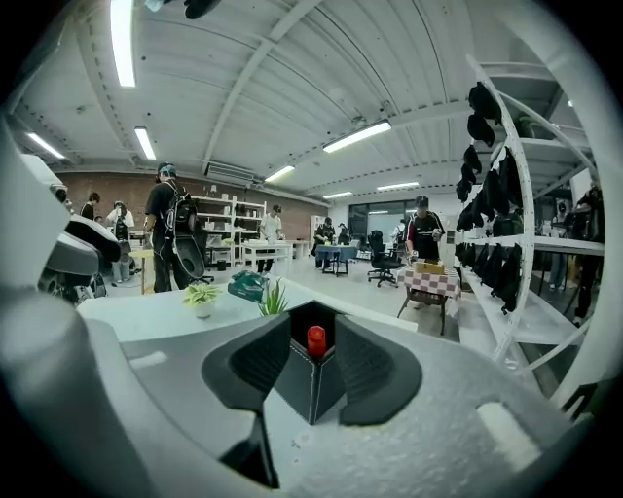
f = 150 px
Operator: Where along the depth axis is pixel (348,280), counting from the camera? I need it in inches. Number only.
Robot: 124.6
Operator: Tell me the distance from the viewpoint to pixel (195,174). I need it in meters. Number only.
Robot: 3.343
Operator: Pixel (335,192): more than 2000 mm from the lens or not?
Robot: Yes
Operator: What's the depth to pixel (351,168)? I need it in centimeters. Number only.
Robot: 359.2
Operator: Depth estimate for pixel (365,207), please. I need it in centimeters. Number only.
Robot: 471.5
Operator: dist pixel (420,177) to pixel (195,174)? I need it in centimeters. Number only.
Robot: 625.5
